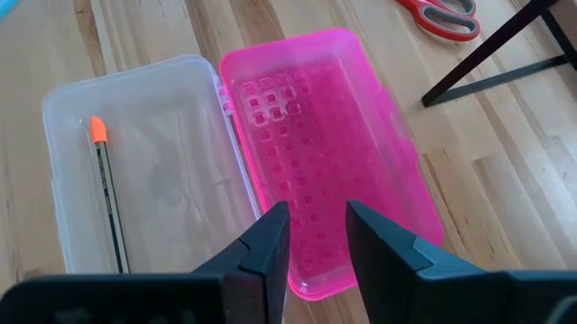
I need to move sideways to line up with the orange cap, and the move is 18 cm to the left.
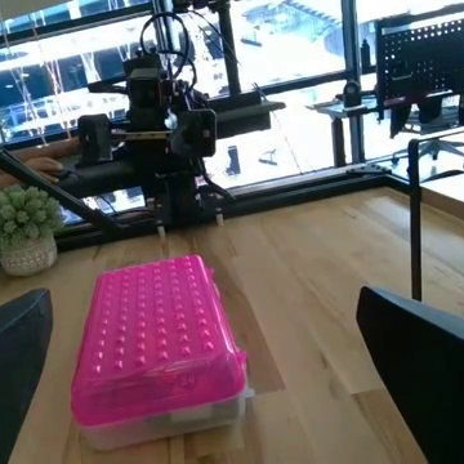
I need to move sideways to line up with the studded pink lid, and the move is 2 cm to the left.
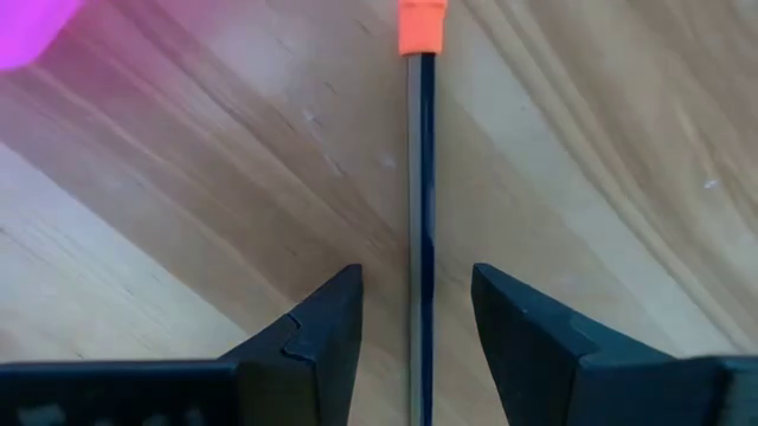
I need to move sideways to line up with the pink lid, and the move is 9 cm to the left.
